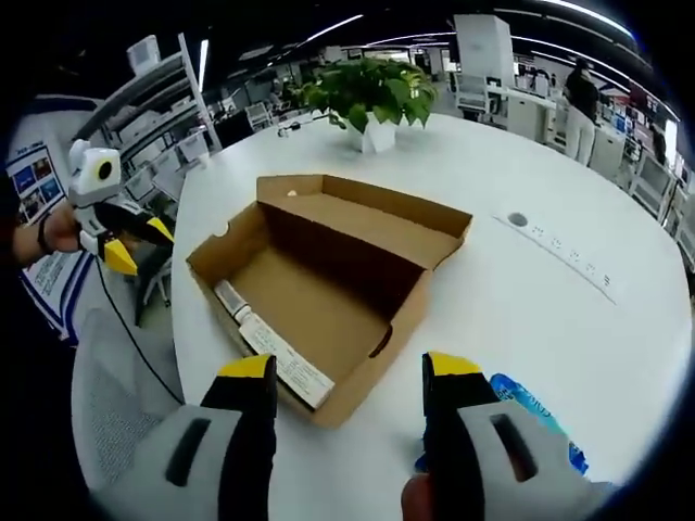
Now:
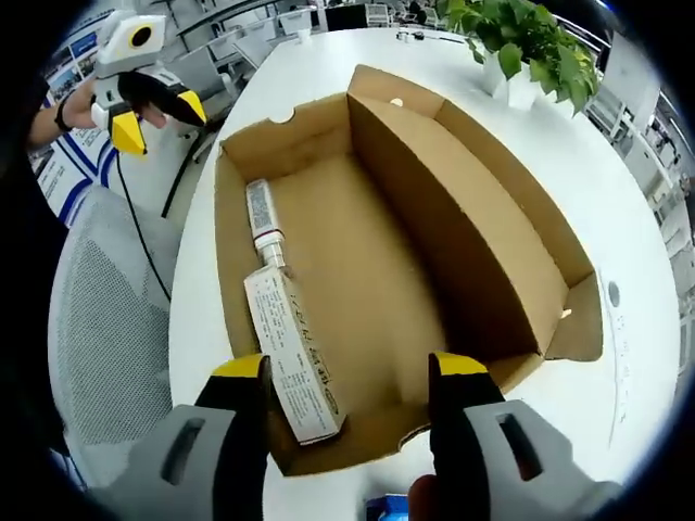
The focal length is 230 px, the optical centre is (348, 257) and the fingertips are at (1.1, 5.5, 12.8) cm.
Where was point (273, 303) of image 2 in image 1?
[261, 332]
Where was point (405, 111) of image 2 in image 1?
[300, 197]
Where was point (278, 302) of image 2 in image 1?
[264, 330]
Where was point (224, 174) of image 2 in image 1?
[199, 278]
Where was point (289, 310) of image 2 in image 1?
[272, 331]
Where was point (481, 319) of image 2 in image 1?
[393, 287]
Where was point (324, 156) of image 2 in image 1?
[259, 248]
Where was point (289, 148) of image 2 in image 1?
[235, 250]
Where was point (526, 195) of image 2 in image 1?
[400, 206]
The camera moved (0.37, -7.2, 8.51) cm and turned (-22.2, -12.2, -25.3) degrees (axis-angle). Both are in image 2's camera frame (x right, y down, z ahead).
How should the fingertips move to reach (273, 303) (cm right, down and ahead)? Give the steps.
Match in image 1: (261, 332)
Lens distortion: small
Corrected for the turn = (261, 332) rotated by (22.2, 12.2, 25.3) degrees = (311, 211)
Shift in y = 211 − 303 = -92 px
Pixels from centre = 211 − 257 = -46 px
Depth = (focal length × move down − pixels from centre × move ahead) / shift = (230 × (-7.2) − (-46) × 8.51) / (-92) = (-1656 − (-391.46)) / (-92) = -1264.54 / (-92) = 13.7 cm
Right of the camera ≈ -4.8 cm
Down from the camera ≈ 2.9 cm
From the fingertips = (right, down, depth) − fingertips = (-4.8, 2.9, 13.7) − (1.1, 5.5, 12.8) = (-5.9, -2.6, 0.9) cm
Between the fingers? no
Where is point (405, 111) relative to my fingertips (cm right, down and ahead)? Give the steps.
Match in image 1: (300, 197)
Lens distortion: too large to triangulate
Estimated depth ≈ 23.5 cm
Right of the camera ≈ 7.0 cm
Down from the camera ≈ -18.0 cm
From the fingertips = (right, down, depth) − fingertips = (7.0, -18.0, 23.5) − (1.1, 5.5, 12.8) = (5.9, -23.5, 10.7) cm
Between the fingers? no
